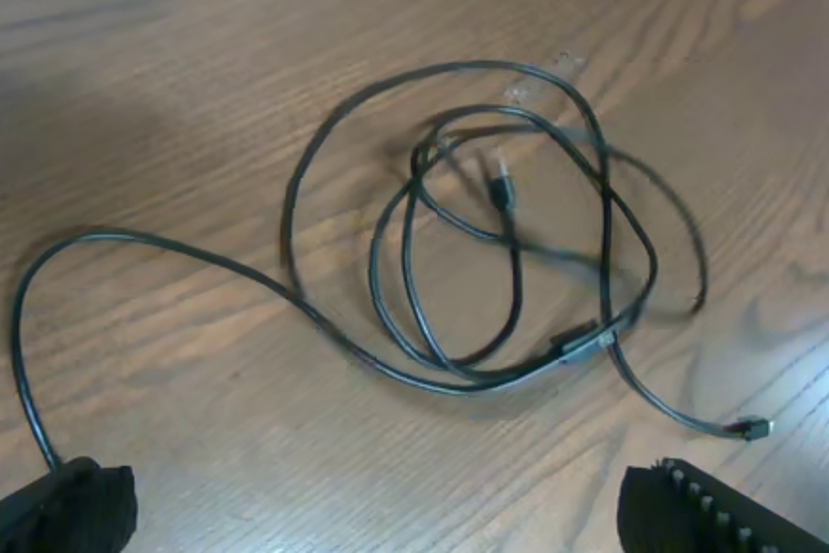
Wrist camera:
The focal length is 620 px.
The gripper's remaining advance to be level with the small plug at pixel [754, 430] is 26.4 centimeters.
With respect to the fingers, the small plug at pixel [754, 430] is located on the right.
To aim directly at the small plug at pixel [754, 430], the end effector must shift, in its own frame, down.
